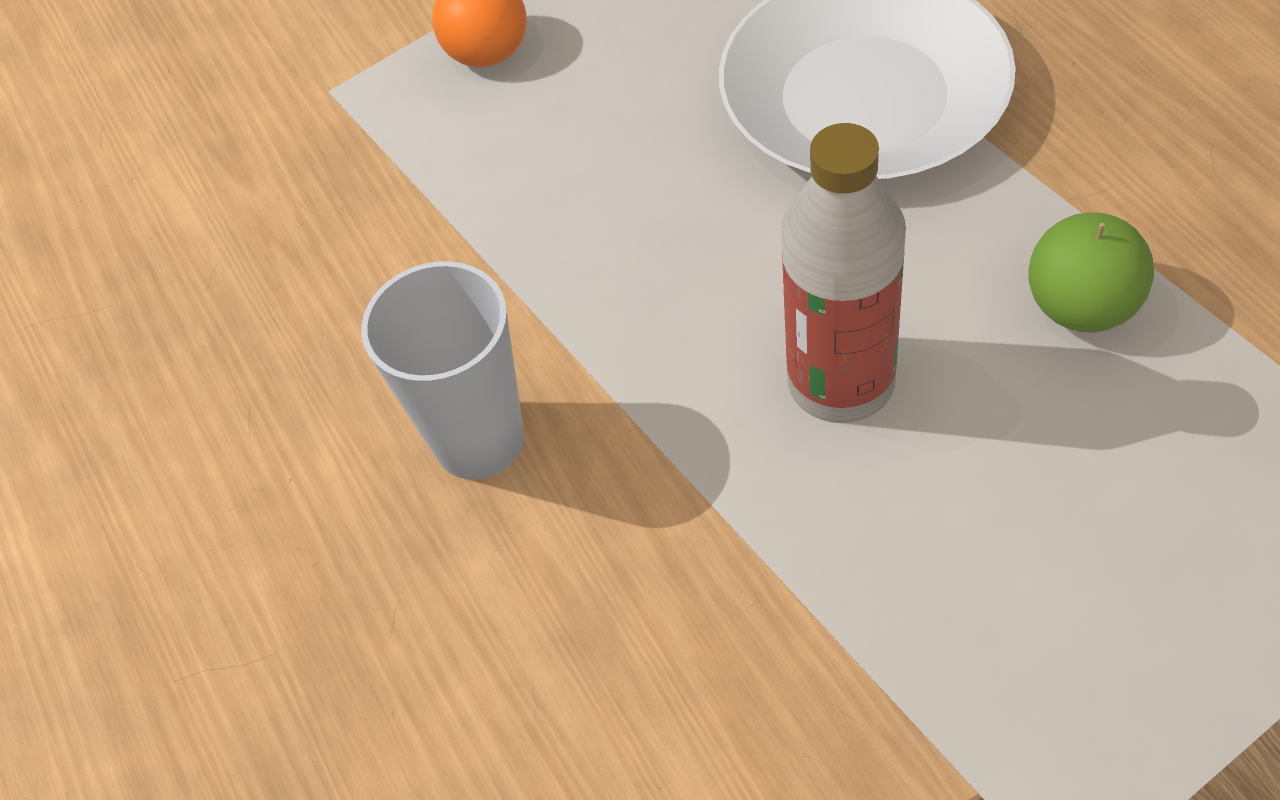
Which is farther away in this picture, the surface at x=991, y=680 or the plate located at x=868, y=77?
the plate located at x=868, y=77
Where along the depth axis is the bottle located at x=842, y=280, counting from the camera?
approximately 0.683 metres
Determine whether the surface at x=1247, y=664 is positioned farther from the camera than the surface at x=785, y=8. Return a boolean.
false
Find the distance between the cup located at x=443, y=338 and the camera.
approximately 0.770 metres
